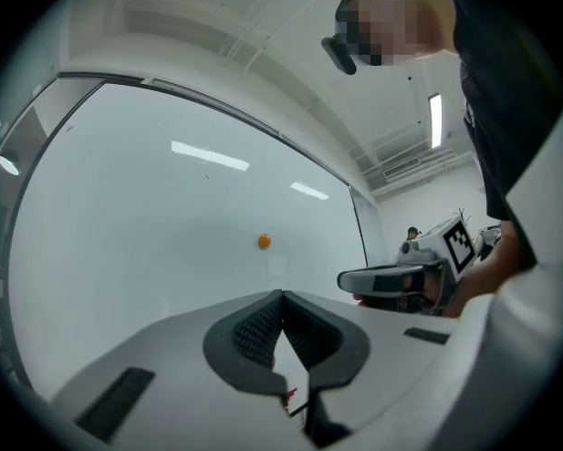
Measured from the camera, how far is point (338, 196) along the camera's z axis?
64.9 cm

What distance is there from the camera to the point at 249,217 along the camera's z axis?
306 millimetres

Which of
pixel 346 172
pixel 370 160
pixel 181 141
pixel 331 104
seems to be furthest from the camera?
pixel 370 160

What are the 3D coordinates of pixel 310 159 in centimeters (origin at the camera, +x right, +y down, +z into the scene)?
(13.0, -29.5, 57.0)

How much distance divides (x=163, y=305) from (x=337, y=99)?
254.4 cm

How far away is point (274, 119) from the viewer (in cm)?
111.2

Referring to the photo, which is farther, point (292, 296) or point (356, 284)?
point (356, 284)

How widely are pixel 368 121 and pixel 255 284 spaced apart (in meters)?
2.913

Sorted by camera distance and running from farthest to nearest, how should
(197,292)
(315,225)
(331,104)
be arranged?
(331,104) → (315,225) → (197,292)

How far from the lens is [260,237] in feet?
1.007

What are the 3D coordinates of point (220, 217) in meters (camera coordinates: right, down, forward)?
(-0.123, -0.015, 0.263)

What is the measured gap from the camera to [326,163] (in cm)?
157.2

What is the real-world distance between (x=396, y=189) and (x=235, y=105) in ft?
13.033

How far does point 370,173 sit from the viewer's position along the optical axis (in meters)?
2.994

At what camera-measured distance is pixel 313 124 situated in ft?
5.743

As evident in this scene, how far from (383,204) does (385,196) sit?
0.699 ft

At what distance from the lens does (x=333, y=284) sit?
1.451ft

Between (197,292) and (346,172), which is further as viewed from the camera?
(346,172)

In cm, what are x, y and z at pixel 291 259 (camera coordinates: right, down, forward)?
(2.6, 9.0, 35.3)

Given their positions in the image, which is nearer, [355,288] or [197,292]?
[355,288]

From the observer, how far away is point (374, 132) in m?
2.012

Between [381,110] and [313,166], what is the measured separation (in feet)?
8.079

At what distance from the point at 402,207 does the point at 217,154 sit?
4015 mm
